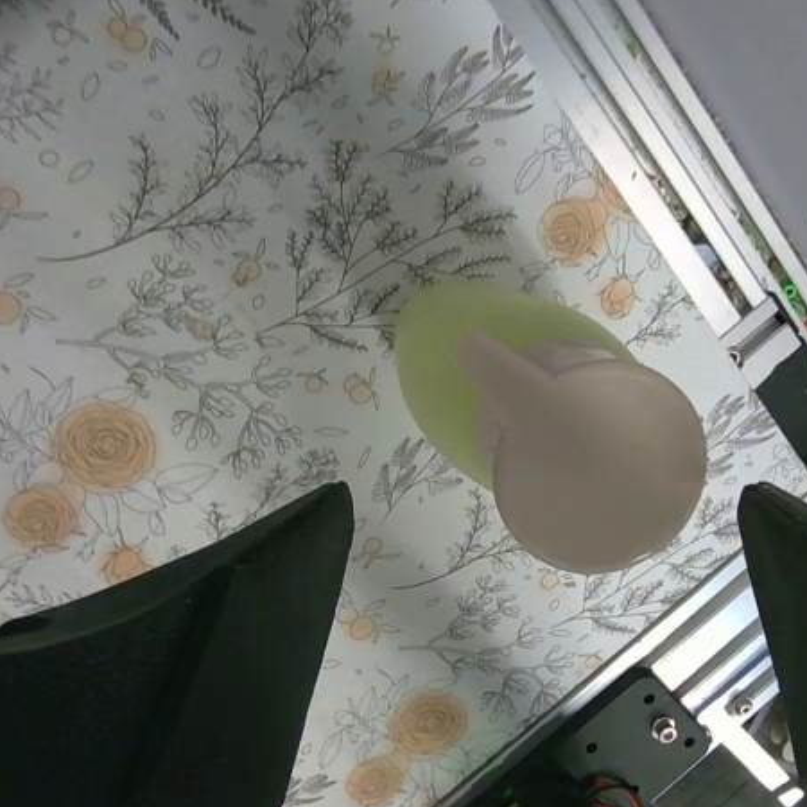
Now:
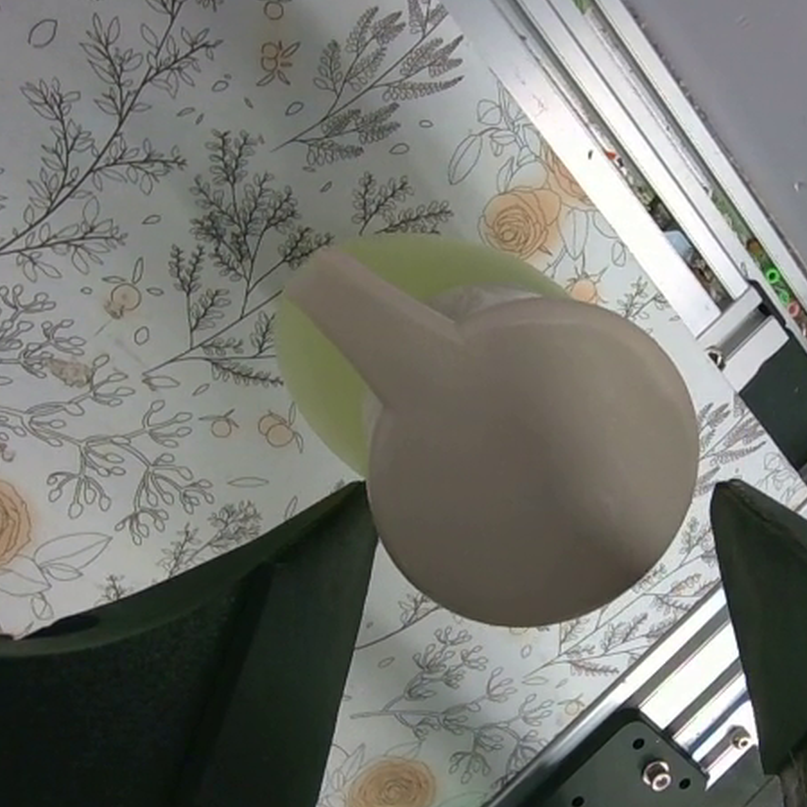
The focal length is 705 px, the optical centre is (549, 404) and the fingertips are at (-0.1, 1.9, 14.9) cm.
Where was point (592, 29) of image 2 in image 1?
[641, 71]
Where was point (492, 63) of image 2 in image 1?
[557, 95]
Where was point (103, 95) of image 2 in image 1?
[248, 108]
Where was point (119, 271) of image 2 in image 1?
[246, 248]
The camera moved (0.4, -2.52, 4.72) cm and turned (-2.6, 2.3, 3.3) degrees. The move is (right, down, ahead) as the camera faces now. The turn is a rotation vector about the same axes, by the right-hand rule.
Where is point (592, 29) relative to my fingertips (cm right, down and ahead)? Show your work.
In image 1: (641, 71)
Lens distortion: small
Without the rotation = (641, 71) rotated by (2.6, -2.3, -3.3) degrees = (594, 28)
Parallax in x = 594 − 592 = 2 px, too small to triangulate
Depth ≈ 30.6 cm
Right of the camera ≈ 1.9 cm
Down from the camera ≈ -16.5 cm
From the fingertips = (right, down, depth) − fingertips = (1.9, -16.5, 30.6) − (-0.1, 1.9, 14.9) = (2.0, -18.4, 15.7) cm
Is that point where the fingertips would close? no
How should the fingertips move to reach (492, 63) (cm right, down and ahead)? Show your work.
In image 1: (557, 95)
Lens distortion: small, but the shift is too small to rely on once the turn is undone
Depth ≈ 26.5 cm
Right of the camera = (x − centre x) × depth / focal length = (492 − 549) × 26.5 / 705 = -2.1 cm
Down from the camera = (y − centre y) × depth / focal length = (63 − 404) × 26.5 / 705 = -12.8 cm
From the fingertips = (right, down, depth) − fingertips = (-2.1, -12.8, 26.5) − (-0.1, 1.9, 14.9) = (-2.0, -14.7, 11.6) cm
Is that point where the fingertips would close? no
